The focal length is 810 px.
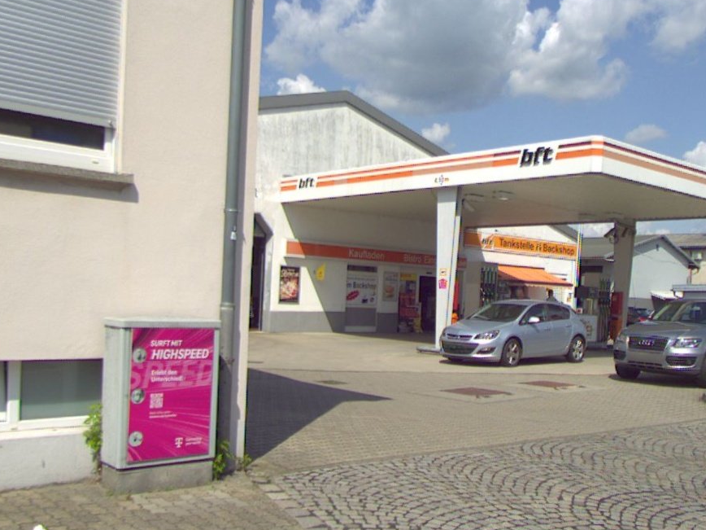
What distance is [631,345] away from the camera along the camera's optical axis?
49.8 ft

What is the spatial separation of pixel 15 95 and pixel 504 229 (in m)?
30.3

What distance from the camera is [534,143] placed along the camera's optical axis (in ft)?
62.8

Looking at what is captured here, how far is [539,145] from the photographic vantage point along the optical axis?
62.4 feet

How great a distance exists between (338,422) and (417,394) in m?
3.68

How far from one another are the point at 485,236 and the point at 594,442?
25.6m

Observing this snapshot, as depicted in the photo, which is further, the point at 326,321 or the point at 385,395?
the point at 326,321

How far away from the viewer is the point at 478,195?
74.7 ft

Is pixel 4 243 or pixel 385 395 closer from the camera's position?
pixel 4 243

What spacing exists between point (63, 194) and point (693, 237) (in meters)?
79.9

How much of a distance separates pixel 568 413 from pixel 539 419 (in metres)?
1.02

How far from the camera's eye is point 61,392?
5.59 m

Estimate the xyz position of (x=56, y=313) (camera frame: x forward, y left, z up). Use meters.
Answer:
(5.41, 1.99, -0.31)

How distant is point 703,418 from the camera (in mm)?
10806

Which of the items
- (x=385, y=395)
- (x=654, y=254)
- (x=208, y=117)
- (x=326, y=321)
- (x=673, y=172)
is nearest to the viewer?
(x=208, y=117)

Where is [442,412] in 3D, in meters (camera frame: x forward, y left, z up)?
(10.32, -1.15, -1.83)

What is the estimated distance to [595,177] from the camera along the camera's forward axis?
18978 mm

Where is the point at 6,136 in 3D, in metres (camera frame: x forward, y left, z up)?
(5.37, 2.28, 0.81)

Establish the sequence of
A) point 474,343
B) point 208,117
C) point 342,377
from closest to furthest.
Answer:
point 208,117
point 342,377
point 474,343

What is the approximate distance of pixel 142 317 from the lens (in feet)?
18.2

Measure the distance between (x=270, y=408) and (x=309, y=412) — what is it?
51 cm

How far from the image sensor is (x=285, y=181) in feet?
87.7
